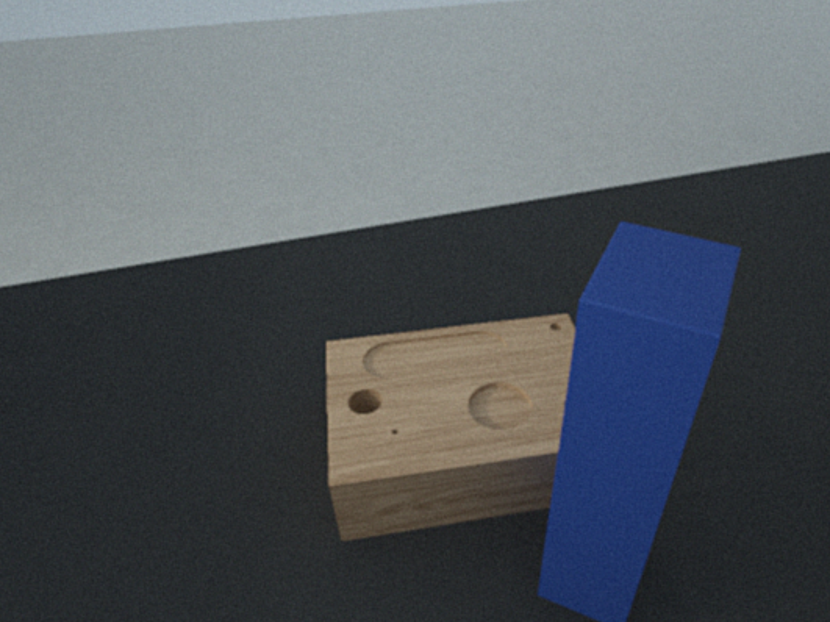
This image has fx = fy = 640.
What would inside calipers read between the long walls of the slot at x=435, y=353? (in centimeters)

3.9

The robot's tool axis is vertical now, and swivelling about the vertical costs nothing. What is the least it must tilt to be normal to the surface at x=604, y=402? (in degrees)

90

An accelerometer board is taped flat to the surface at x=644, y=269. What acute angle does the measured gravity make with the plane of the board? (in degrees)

90

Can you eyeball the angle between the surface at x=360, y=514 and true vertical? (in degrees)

0

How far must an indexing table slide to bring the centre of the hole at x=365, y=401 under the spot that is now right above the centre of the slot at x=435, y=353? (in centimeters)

6.6

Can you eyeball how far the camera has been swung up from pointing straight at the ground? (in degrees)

51

